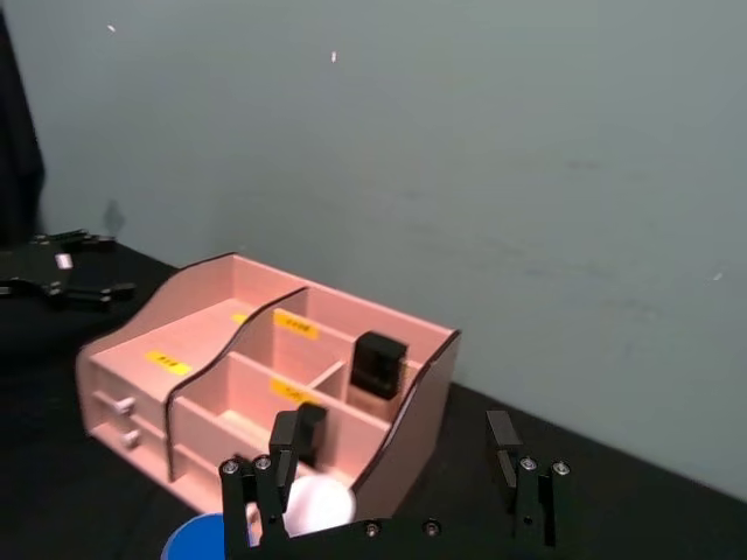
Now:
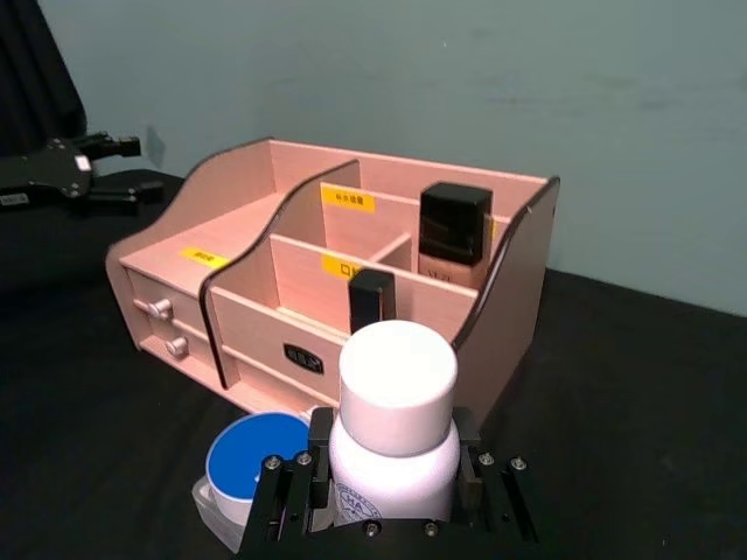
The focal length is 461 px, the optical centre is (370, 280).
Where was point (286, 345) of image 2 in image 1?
[236, 455]
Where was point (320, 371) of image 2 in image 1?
hidden
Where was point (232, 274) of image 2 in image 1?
[194, 385]
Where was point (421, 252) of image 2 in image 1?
[351, 383]
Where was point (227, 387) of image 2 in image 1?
[173, 480]
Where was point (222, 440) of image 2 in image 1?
[176, 537]
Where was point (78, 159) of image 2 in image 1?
[60, 257]
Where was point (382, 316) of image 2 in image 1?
[316, 441]
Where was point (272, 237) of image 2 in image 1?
[230, 354]
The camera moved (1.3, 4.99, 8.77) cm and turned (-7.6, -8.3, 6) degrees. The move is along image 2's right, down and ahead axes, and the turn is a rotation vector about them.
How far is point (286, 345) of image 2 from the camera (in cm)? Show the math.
In image 1: (236, 455)
Lens distortion: small
With the camera's turn undone = (236, 455) rotated by (7.6, 8.3, -6) degrees = (324, 393)
Parallax in y = 393 - 345 = 48 px
Pixels from centre = 393 - 280 = 113 px
Depth = (focal length * move down - pixels from centre * move ahead) / parallax = (461 * 4.99 - 113 * 8.77) / 48 = (2300.39 - 991.01) / 48 = 1309.38 / 48 = 27.3 cm
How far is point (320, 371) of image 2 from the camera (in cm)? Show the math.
In image 1: hidden, so can't triangulate
Estimated depth ~ 26.2 cm
